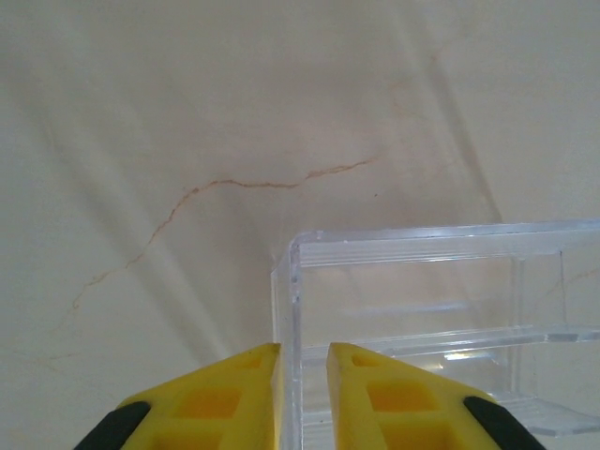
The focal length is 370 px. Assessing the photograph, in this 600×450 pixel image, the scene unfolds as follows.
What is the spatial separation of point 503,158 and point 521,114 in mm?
19

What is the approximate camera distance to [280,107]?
0.457 ft

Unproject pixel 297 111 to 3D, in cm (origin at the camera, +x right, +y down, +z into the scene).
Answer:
(-0.1, -4.3, 14.0)

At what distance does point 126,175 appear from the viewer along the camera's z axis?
0.135 metres

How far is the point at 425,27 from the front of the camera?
143mm

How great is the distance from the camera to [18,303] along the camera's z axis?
13.5 centimetres

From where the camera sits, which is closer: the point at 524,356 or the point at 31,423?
the point at 31,423

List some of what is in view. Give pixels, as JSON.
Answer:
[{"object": "clear box", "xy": [431, 300]}]

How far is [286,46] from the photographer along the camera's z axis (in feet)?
0.450

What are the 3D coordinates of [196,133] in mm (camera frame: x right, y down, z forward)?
(-39, -34, 137)

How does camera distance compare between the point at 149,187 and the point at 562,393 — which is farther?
the point at 562,393

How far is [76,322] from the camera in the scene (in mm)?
139

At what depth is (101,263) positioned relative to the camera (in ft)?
0.451

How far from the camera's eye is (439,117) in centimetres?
14.7

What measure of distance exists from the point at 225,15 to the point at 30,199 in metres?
0.097

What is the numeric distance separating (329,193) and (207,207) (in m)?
0.047

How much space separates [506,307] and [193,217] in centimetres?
13.7
